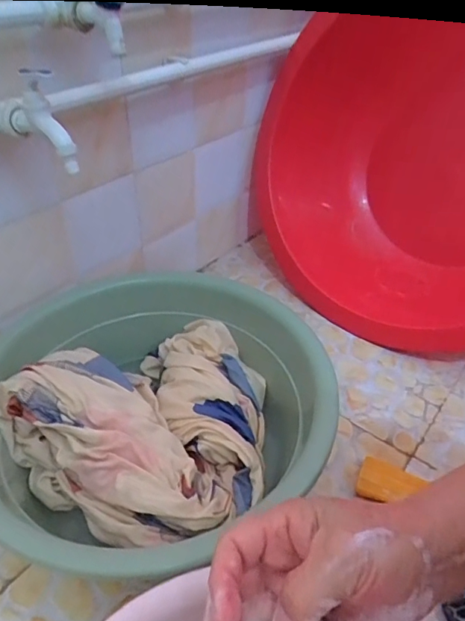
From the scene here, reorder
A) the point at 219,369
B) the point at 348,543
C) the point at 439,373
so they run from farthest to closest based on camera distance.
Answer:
the point at 439,373 > the point at 219,369 > the point at 348,543

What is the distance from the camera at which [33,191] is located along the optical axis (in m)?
0.60

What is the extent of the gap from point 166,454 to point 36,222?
363 mm

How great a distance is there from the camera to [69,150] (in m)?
0.47

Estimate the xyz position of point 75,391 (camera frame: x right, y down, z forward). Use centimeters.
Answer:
(-19.2, 9.9, 56.9)

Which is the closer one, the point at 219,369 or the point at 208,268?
the point at 219,369

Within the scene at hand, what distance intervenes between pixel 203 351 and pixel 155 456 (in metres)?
0.20

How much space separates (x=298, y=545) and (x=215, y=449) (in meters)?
0.33

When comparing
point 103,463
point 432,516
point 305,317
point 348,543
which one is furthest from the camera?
point 305,317

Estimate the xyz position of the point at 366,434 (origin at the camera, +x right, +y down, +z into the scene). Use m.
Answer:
(0.203, 0.188, 0.709)

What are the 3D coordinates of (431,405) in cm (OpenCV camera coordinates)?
(32.1, 15.4, 76.2)

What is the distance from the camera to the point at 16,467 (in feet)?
1.88

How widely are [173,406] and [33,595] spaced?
0.867 feet

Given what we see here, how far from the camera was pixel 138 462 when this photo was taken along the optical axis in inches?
20.80

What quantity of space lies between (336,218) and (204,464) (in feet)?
1.92

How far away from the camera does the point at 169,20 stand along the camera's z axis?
0.59 meters

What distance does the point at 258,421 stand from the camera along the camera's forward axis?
641mm

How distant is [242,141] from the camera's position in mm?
814

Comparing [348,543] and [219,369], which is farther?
[219,369]

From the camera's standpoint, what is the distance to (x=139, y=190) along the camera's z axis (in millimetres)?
750

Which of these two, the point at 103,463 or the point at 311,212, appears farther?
the point at 311,212

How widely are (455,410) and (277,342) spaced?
32.9 cm

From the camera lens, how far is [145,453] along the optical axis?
1.748 feet
